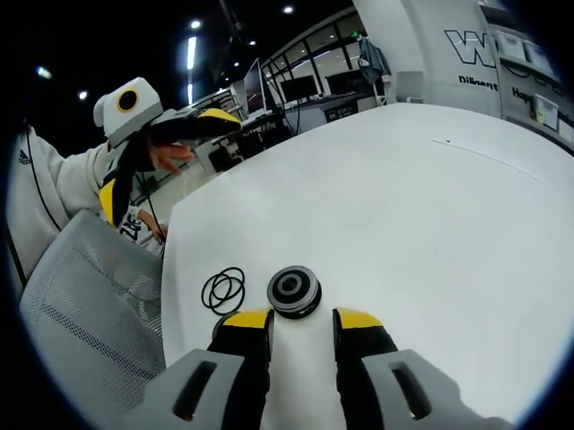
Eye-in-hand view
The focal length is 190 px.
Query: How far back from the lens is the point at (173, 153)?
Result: It's 0.199 metres away.
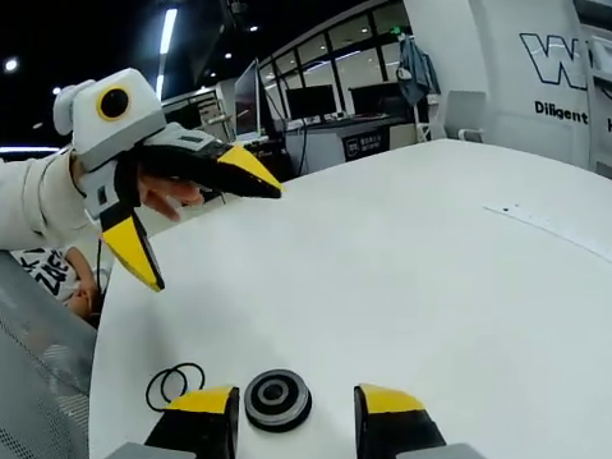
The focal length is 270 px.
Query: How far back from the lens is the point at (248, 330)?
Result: It's 0.228 metres away.
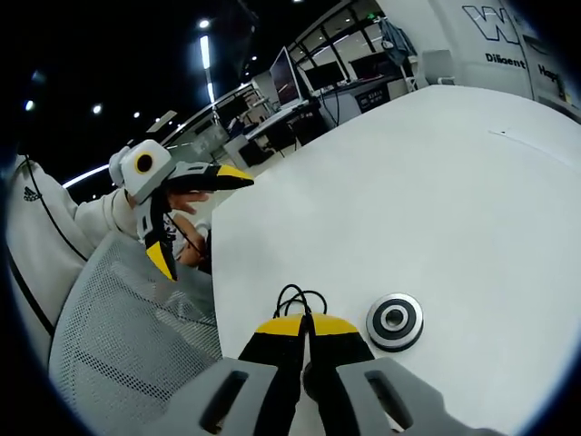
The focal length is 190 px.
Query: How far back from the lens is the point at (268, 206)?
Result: It's 0.364 metres away.
